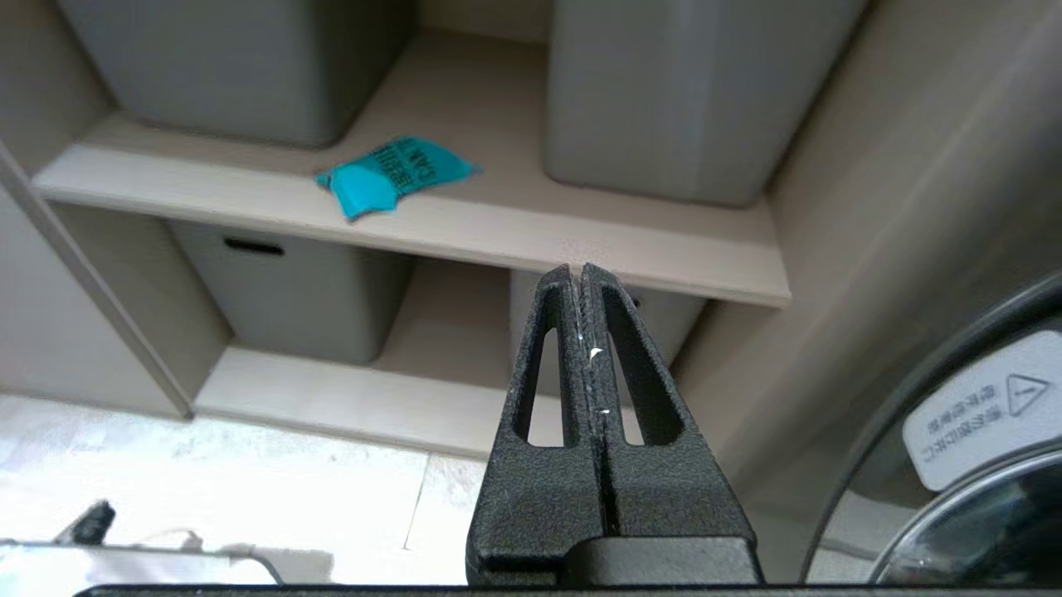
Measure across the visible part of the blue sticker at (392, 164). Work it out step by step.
Physical size ≈ 5.5 cm
Edges: (384, 145), (405, 195)
Apparent size = √((405 - 384)² + (195 - 145)²) = 54 px
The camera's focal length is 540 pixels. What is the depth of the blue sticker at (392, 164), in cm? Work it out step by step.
Depth = focal length · physical size / apparent size = 540 · 5.5 / 54 = 55.0 cm
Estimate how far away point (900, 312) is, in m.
0.415
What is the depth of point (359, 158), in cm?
51.4
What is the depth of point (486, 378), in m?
0.866
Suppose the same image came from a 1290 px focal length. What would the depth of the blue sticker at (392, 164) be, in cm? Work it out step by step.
Depth = focal length · physical size / apparent size = 1290 · 5.5 / 54 = 131.4 cm
